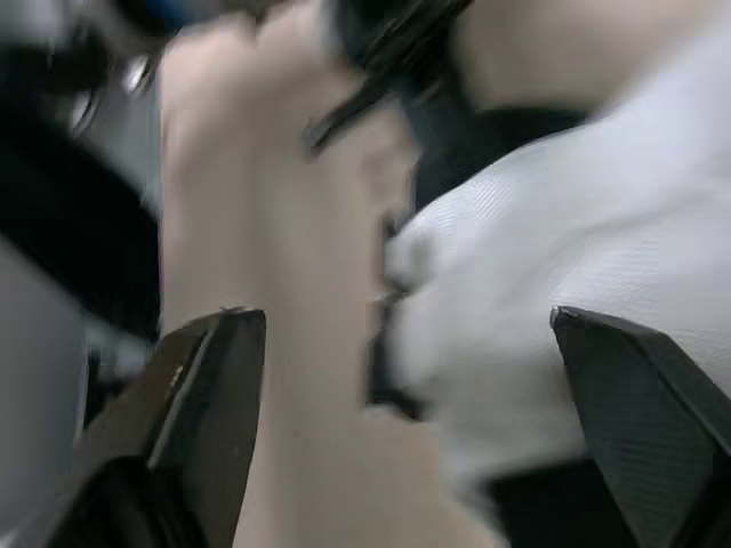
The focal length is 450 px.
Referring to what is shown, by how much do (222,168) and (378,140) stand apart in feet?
0.359

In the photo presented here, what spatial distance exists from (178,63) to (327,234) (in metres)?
0.240

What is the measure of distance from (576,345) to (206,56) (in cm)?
35.0

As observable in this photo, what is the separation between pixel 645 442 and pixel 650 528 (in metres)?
0.013

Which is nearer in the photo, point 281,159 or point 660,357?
point 660,357

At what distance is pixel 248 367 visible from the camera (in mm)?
88

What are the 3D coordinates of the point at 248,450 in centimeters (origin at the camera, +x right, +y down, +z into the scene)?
(-2.2, 3.3, 8.5)

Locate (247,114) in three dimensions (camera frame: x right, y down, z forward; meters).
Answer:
(-0.076, -0.106, 0.288)

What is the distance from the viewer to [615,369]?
7.8 centimetres

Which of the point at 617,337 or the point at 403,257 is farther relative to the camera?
the point at 403,257

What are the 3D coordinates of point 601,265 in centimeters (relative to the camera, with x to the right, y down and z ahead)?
(5.5, -0.3, 10.4)

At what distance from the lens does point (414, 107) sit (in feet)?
0.562

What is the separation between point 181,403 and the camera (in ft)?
0.200

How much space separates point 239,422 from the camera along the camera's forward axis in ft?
0.262

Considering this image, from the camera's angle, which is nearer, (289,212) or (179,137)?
(289,212)

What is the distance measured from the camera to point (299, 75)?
10.94 inches

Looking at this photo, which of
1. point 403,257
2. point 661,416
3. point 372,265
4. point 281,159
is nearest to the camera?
point 661,416

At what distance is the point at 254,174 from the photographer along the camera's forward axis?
0.262 meters

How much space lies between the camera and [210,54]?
338 millimetres

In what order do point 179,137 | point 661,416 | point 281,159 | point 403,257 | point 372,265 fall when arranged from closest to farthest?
point 661,416, point 403,257, point 372,265, point 281,159, point 179,137

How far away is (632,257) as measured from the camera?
0.102m

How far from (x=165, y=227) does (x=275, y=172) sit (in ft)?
0.285
